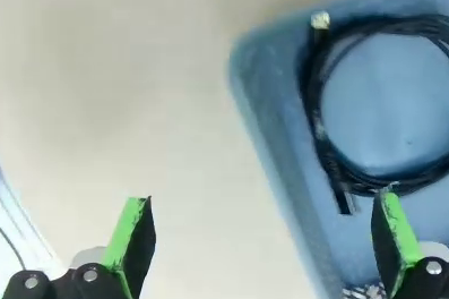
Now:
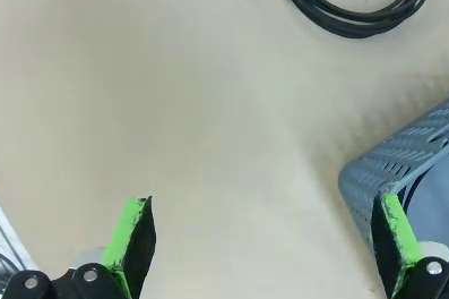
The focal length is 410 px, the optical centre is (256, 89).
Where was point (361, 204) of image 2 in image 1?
[249, 64]
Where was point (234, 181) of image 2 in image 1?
[138, 22]
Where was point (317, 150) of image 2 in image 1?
[230, 0]
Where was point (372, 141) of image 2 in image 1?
[298, 1]
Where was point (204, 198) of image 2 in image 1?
[106, 36]
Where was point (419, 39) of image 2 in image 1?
out of view
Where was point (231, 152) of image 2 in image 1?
out of view
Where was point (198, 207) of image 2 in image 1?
[100, 45]
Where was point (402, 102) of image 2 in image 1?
out of view
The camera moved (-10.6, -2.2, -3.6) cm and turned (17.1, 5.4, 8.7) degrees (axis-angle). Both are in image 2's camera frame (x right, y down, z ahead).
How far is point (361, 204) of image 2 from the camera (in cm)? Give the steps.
In image 1: (249, 64)
Lens distortion: too large to triangulate
Estimated depth ~ 29.7 cm
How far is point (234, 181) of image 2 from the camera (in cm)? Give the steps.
In image 1: (138, 22)
Lens distortion: too large to triangulate
Estimated depth ~ 34.4 cm
